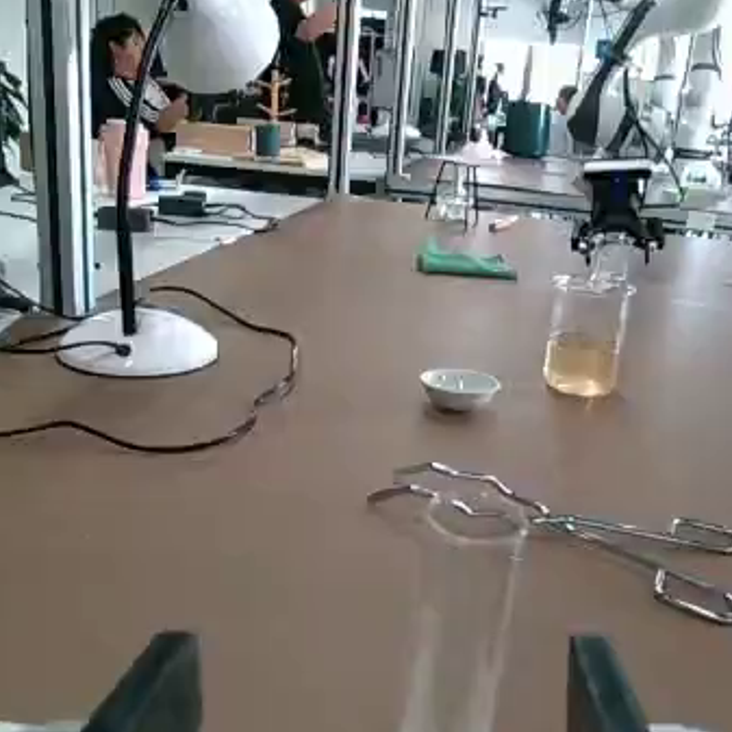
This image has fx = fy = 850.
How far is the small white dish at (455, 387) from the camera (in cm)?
70.1
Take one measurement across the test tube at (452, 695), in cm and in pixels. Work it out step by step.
Physical span ≈ 1.7 cm
Edges: (409, 691), (496, 700)
Span in the image = √((496 - 409)² + (700 - 691)²) = 87 px
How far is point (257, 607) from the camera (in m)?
0.418
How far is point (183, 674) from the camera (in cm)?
13.7
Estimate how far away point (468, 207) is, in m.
1.788
